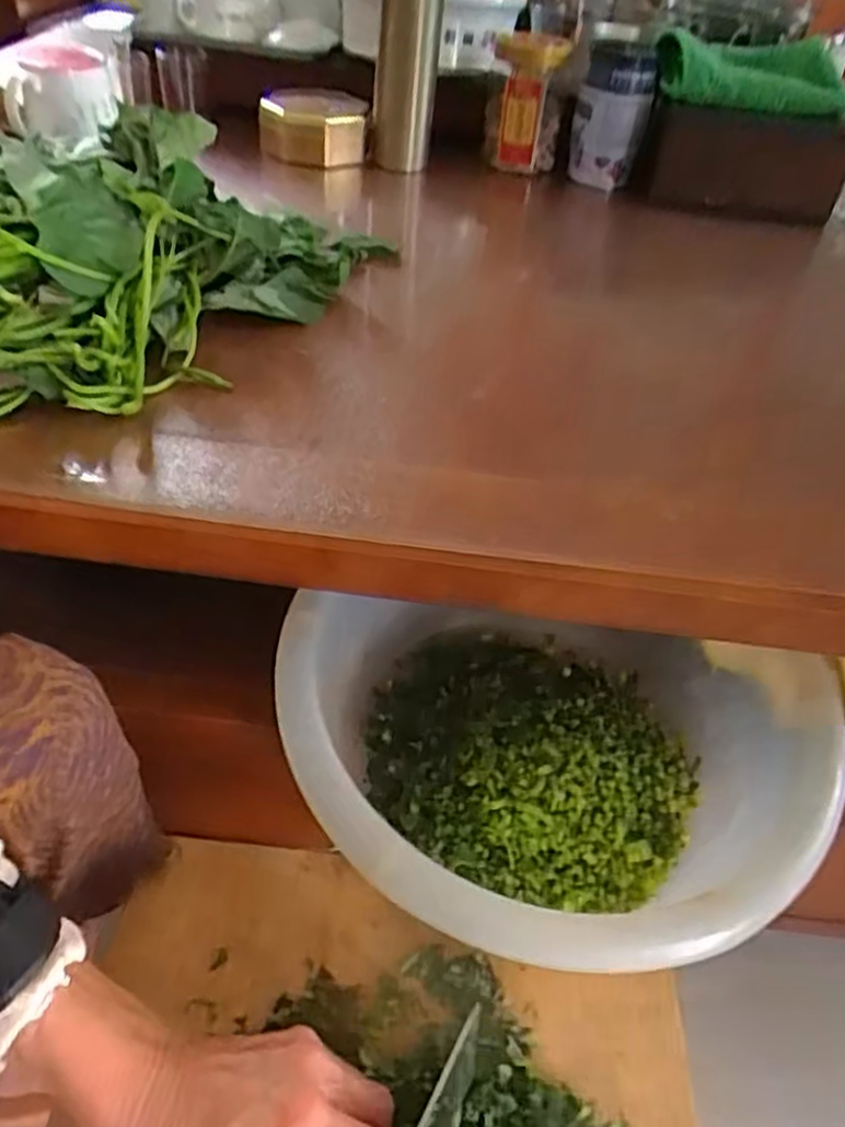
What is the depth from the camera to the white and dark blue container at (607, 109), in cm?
85.8
